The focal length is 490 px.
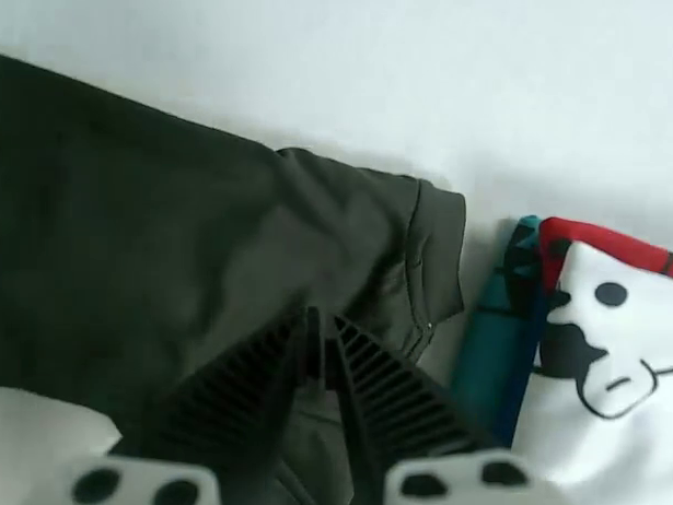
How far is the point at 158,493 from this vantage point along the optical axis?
70 mm

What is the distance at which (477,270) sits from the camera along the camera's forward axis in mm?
245

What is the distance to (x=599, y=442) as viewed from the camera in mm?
173

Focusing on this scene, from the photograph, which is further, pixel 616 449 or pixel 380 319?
pixel 380 319

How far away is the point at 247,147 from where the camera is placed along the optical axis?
0.23 m

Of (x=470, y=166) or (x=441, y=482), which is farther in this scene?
(x=470, y=166)

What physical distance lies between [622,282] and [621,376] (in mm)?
33

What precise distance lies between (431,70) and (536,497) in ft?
0.68

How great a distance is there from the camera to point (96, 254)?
234 mm

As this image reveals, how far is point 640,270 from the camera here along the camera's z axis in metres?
0.18

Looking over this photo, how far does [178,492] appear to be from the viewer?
0.235ft

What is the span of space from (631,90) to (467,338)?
0.479 feet

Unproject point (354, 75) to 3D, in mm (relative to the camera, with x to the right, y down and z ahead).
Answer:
(8, -84, 235)

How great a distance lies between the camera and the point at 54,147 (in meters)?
0.23

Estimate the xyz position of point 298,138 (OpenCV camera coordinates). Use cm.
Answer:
(-1.8, -5.5, 23.6)

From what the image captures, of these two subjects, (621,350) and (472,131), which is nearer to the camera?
(621,350)

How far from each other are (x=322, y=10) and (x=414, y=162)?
3.25 inches

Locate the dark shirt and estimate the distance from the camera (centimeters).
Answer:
[150, 210], 23.3 centimeters
